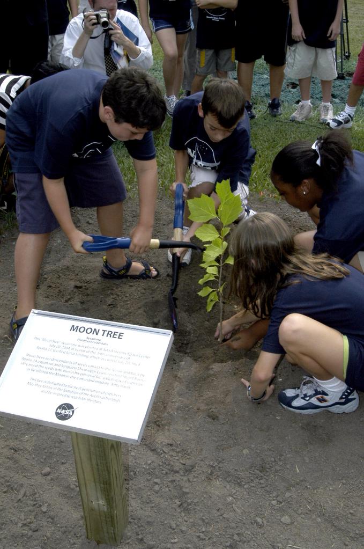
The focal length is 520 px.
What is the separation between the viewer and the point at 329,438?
213 centimetres

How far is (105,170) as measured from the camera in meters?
2.66

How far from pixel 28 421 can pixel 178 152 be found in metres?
2.12

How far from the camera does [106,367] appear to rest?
1464 mm

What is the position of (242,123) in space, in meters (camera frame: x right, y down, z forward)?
(0.34, -0.86, 2.95)

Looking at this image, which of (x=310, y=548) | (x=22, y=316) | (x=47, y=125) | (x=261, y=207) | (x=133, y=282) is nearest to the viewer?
(x=310, y=548)

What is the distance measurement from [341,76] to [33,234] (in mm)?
5727

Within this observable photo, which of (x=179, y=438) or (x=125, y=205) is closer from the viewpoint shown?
(x=179, y=438)

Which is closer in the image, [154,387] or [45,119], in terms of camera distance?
[154,387]

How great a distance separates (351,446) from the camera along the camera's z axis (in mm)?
2098

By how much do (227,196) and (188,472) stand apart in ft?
3.69

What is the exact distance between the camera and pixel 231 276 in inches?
83.5

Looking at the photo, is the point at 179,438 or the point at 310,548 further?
the point at 179,438

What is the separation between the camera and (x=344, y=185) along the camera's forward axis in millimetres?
2299

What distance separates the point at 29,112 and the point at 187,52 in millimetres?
3563

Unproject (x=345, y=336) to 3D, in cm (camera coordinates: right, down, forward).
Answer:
(63, 24, 201)

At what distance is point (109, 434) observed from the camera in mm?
1342

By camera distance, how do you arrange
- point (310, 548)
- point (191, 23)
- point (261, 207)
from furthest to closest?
point (191, 23), point (261, 207), point (310, 548)

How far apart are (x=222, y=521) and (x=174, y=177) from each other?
9.23ft

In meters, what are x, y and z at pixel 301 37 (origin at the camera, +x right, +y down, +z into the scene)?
(1.13, -2.23, 4.89)

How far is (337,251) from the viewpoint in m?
2.33

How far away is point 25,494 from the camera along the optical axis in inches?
76.2

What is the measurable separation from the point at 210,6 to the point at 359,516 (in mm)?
4329
